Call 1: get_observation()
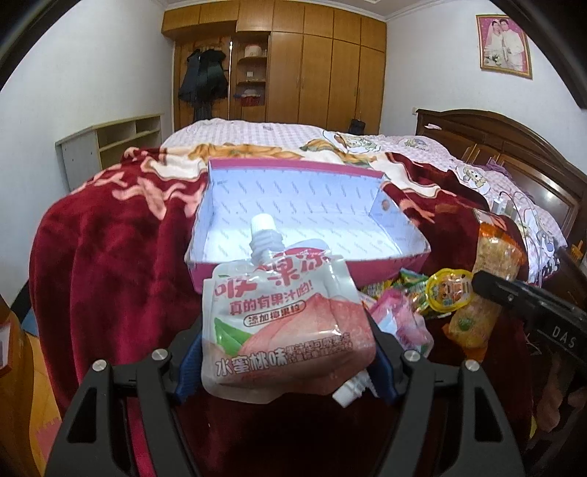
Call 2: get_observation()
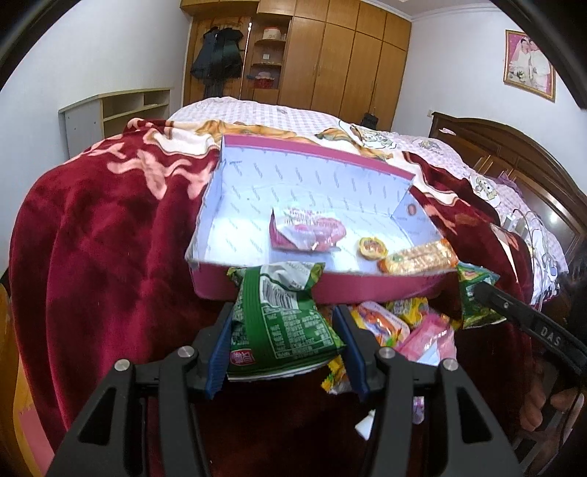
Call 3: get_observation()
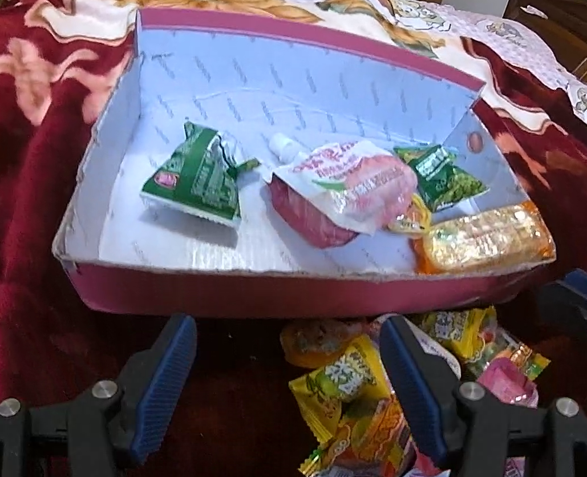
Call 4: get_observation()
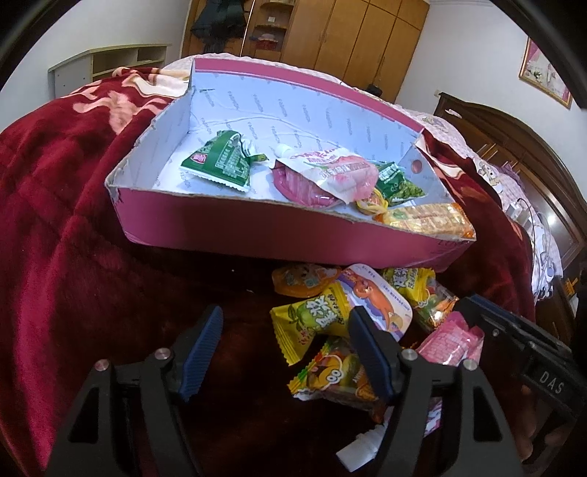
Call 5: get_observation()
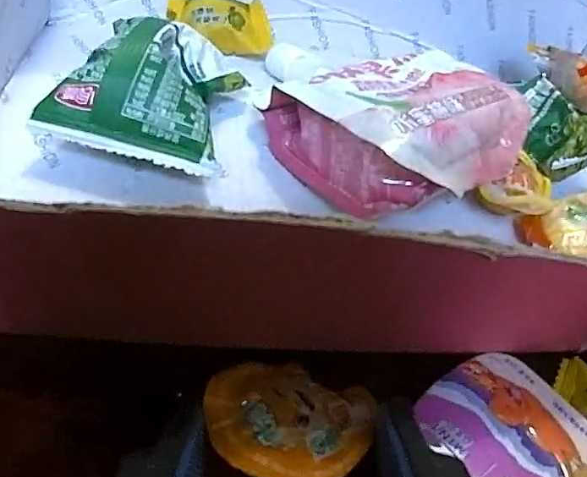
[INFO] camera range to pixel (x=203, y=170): 14.3 centimeters
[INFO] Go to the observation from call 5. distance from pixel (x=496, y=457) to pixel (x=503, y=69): 21.7 centimeters
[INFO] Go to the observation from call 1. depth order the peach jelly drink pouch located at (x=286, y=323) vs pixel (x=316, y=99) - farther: pixel (x=316, y=99)
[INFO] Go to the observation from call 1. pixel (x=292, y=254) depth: 10.8 centimeters
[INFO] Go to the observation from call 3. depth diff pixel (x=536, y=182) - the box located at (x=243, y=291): 13.3 centimeters
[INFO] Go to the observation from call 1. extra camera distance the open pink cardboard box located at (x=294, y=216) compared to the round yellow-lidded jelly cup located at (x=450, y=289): 21.0 centimeters
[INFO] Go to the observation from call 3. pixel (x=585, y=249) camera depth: 23.4 centimeters
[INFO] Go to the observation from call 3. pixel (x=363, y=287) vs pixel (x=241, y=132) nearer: pixel (x=363, y=287)
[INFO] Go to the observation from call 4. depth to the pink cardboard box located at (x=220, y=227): 11.4 centimeters
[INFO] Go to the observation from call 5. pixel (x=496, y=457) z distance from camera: 10.7 centimeters
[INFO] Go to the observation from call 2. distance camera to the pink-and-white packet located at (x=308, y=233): 21.0 centimeters
